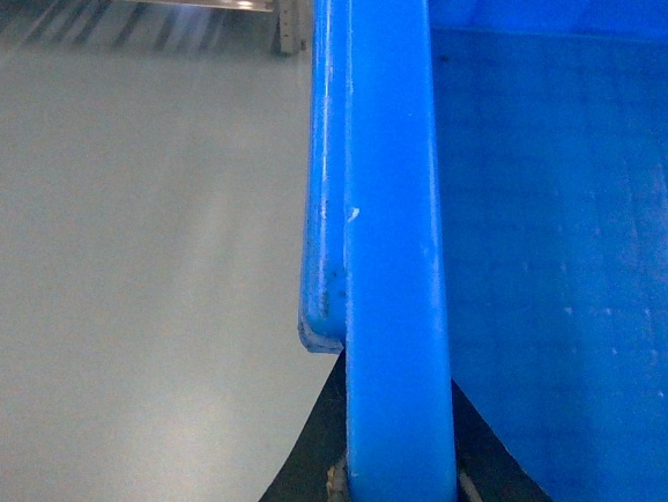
How long would a straight line from the surface at (x=414, y=156) to the surface at (x=533, y=415) be?
[A] 9.6 centimeters
[B] 18.0 centimeters
Answer: B
In this picture, how far from the camera is the surface at (x=414, y=156)?
[A] 13.0 centimeters
[B] 7.5 centimeters
Answer: B
Quick check: how far is the surface at (x=371, y=174) from the surface at (x=400, y=73)? [cm]
Answer: 1.9 centimeters
Roughly how far is the surface at (x=452, y=141) from the surface at (x=462, y=302) in the actual scene?
[A] 9.1 centimeters
[B] 17.2 centimeters
[C] 61.9 centimeters
[D] 32.7 centimeters
Answer: A
nearer the camera? the surface at (x=371, y=174) or the surface at (x=533, y=415)
[A] the surface at (x=371, y=174)
[B] the surface at (x=533, y=415)
Answer: A
How far away does the surface at (x=462, y=302) sit from the point where this was shot?
[A] 23.9 centimeters
[B] 89.8 centimeters
[C] 46.3 centimeters
[D] 12.3 centimeters
Answer: A
